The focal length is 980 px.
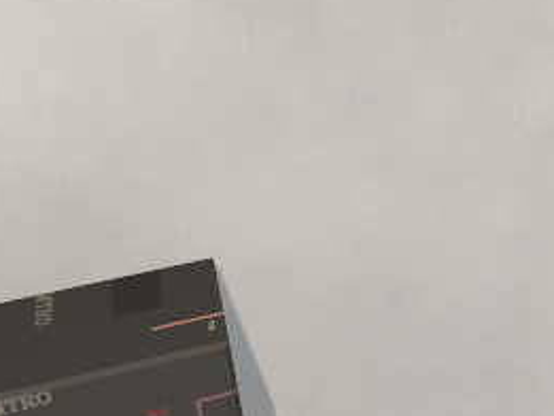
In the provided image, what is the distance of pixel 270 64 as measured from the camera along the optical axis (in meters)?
0.159

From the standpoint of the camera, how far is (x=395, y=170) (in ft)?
0.571

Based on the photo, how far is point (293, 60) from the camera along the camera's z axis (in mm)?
160

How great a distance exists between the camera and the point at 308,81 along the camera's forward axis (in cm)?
16.2

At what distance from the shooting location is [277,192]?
0.172 metres

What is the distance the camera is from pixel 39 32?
0.151 m

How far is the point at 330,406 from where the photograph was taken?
0.200 metres
